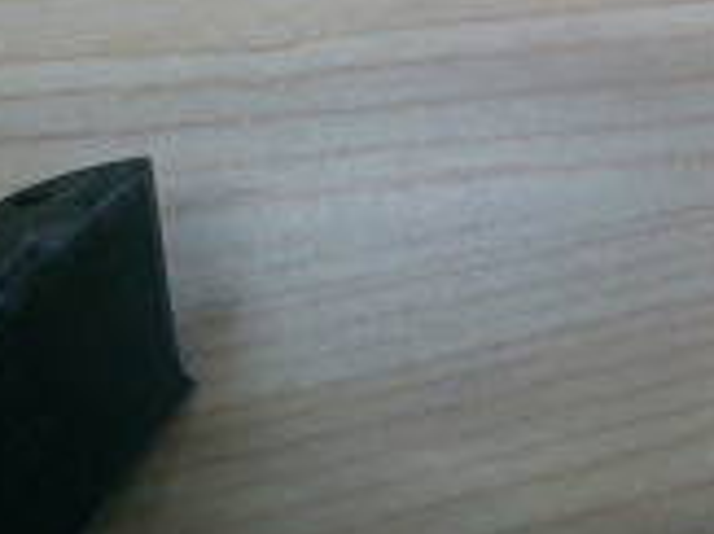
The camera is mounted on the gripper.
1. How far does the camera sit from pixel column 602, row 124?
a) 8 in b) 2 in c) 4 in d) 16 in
c)
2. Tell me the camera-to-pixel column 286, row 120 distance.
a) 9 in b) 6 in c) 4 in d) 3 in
c)
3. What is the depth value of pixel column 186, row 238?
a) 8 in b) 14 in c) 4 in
c)
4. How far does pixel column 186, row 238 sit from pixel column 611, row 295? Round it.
2 in.
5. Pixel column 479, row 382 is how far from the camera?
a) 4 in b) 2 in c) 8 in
a)
